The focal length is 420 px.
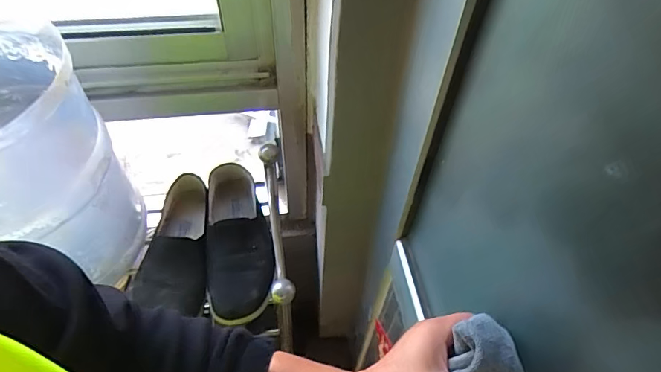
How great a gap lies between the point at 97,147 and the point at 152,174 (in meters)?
0.579

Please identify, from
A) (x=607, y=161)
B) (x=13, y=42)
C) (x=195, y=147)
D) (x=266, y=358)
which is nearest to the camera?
(x=266, y=358)

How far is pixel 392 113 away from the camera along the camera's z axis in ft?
1.886

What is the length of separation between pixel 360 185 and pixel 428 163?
21.8 cm

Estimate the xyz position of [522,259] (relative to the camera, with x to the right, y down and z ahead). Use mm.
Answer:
(239, 91, 522)

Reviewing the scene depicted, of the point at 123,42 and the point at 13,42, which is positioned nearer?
the point at 13,42

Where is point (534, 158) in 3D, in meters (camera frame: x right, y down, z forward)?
(0.220, -0.029, 0.451)

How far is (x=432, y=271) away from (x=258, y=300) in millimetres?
235

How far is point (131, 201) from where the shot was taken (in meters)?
0.605

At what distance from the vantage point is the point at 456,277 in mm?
536

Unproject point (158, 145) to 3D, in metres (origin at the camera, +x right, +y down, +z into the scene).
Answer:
(-0.421, -0.099, 1.020)

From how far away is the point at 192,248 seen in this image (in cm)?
59.7

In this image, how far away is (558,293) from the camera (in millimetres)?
528

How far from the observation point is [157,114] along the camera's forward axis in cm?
65.0

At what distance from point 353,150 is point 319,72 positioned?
0.132 meters

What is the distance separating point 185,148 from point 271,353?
0.957 meters

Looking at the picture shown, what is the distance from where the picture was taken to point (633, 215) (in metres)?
0.475

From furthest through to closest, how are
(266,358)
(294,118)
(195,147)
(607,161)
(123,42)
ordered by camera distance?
1. (195,147)
2. (294,118)
3. (123,42)
4. (607,161)
5. (266,358)

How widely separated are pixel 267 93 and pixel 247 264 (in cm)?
26.3

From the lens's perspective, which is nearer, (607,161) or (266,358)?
(266,358)

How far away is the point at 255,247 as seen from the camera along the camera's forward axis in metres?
0.611

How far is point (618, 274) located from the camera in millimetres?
504

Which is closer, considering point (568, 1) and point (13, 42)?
point (568, 1)
